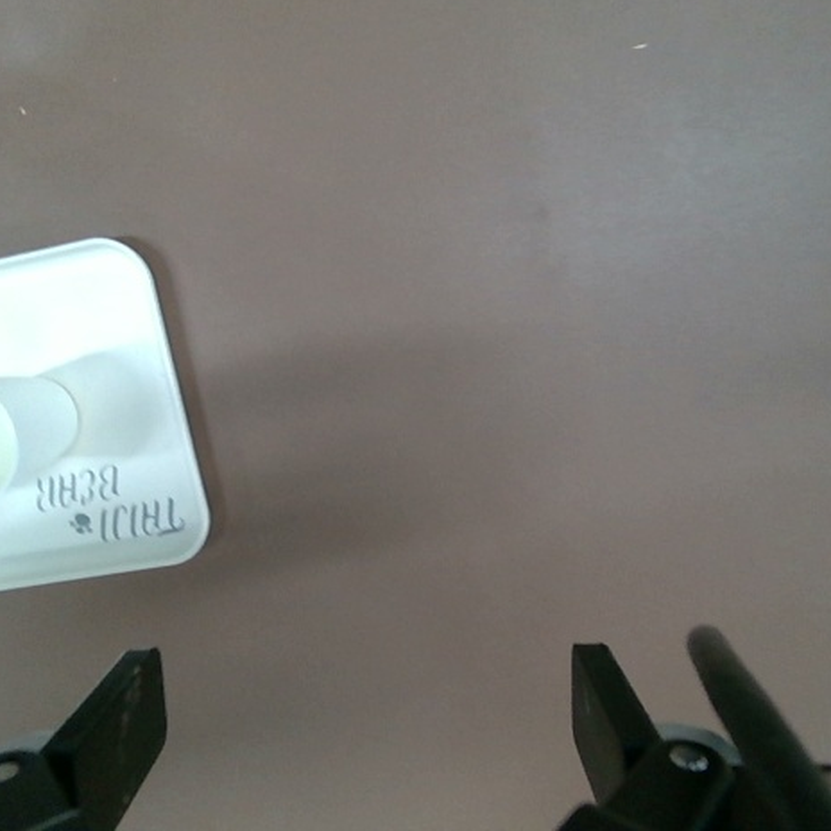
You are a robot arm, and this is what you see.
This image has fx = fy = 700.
From the camera's view, the cream bear tray at (68, 316) is located, with respect to the hand, on the left.
best vertical move in the frame to get away from the cream bear tray at (68, 316): down
